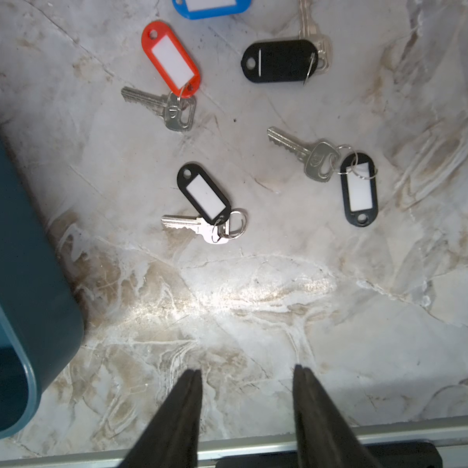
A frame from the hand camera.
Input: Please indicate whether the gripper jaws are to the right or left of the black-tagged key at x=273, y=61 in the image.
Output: left
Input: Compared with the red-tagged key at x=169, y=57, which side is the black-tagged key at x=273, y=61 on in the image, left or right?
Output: right
